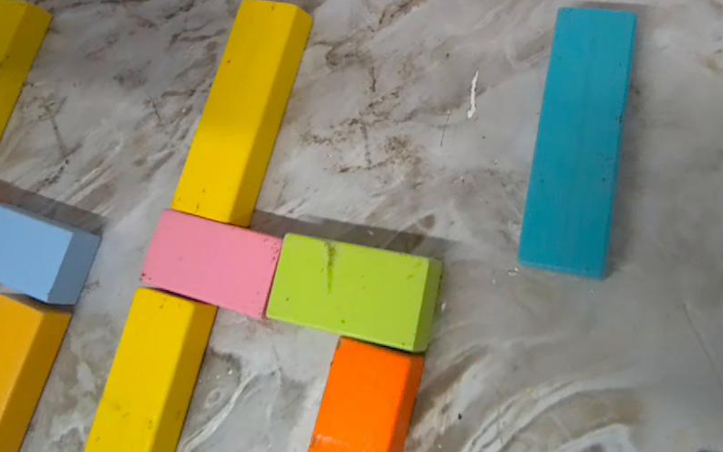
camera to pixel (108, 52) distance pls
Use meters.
Close to 0.322 meters.

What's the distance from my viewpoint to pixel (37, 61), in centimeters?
Approximately 34.2 centimeters.

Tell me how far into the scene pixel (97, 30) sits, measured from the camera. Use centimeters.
It's 32.8 centimeters away.

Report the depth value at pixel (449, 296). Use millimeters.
225 millimeters or so.

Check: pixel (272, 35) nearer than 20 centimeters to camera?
No

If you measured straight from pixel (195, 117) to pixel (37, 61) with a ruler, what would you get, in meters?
That's roughly 0.108 meters.

